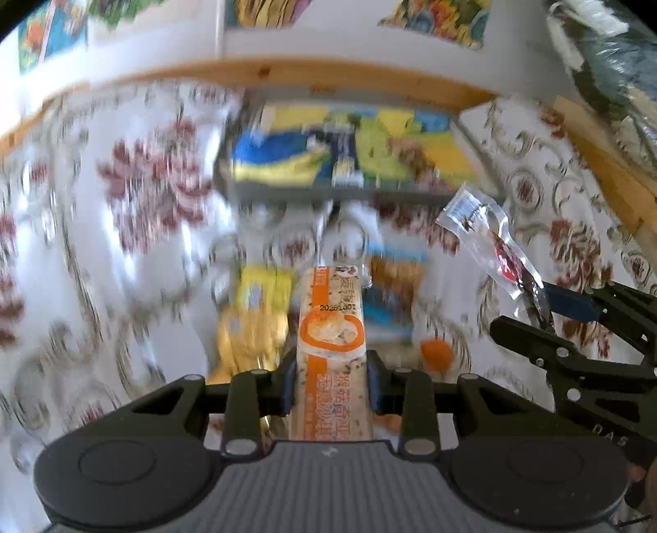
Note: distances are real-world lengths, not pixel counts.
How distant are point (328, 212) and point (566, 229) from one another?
319mm

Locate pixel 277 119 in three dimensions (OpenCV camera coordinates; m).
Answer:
(-0.091, -0.278, 0.452)

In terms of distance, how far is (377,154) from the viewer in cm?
42.0

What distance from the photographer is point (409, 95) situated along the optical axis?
48.6cm

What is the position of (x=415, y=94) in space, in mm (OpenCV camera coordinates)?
(160, -364, 484)

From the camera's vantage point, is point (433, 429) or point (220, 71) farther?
point (220, 71)

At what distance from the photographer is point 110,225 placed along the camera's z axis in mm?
256

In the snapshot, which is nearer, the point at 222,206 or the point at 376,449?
the point at 376,449

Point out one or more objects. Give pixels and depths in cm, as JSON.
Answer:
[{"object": "long orange-and-white snack bar", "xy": [331, 335], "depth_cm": 14.5}, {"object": "blue-edged packet", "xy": [393, 282], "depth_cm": 31.9}, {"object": "orange ball", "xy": [437, 354], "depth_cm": 26.7}, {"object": "yellow packet", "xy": [263, 295], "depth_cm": 28.3}, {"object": "flowered white cloth", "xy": [122, 245], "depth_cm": 26.5}, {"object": "wooden rail", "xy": [287, 76], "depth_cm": 44.1}]

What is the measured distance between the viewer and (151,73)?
0.38m

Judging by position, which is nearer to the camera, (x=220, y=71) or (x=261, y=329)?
(x=261, y=329)

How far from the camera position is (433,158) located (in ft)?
1.40

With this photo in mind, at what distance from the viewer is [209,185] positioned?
1.097 feet

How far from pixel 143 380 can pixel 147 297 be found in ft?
0.29

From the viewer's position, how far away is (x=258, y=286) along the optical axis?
285 mm

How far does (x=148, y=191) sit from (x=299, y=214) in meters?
0.19

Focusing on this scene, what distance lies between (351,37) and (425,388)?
624mm

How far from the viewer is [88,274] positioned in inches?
9.09
